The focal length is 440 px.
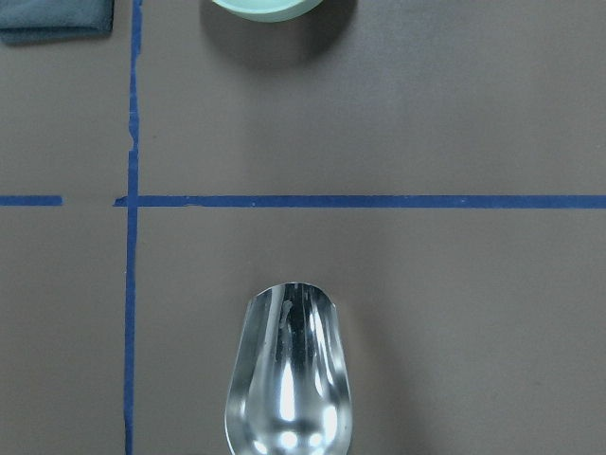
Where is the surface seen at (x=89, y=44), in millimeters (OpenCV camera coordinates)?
(-198, -168, 402)

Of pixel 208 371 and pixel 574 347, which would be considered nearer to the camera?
pixel 574 347

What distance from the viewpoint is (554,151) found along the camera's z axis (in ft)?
1.097

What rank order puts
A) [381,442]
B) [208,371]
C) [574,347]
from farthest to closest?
[208,371] > [381,442] > [574,347]

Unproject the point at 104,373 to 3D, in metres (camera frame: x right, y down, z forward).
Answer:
(-0.182, 0.134, 0.398)

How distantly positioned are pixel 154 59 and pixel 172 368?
0.275 meters

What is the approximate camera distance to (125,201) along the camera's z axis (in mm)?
395

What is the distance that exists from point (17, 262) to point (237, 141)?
24.3cm

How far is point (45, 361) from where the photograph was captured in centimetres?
40.9

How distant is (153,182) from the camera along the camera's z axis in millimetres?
390

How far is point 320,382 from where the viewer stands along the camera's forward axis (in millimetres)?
342

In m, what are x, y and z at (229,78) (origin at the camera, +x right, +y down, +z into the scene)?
(-0.064, -0.128, 0.379)

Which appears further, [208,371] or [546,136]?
[208,371]

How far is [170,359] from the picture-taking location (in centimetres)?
38.7

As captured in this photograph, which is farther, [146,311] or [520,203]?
[146,311]

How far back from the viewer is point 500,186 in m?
0.341

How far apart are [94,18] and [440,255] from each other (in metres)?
0.363

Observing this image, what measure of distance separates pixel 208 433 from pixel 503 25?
415 mm

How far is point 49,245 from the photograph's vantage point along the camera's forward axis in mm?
409

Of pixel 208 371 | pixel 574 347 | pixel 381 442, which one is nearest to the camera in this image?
pixel 574 347

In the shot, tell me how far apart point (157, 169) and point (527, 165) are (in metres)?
0.307

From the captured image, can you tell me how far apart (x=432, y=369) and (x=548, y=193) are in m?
0.163

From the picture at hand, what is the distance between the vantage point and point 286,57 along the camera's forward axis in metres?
0.370
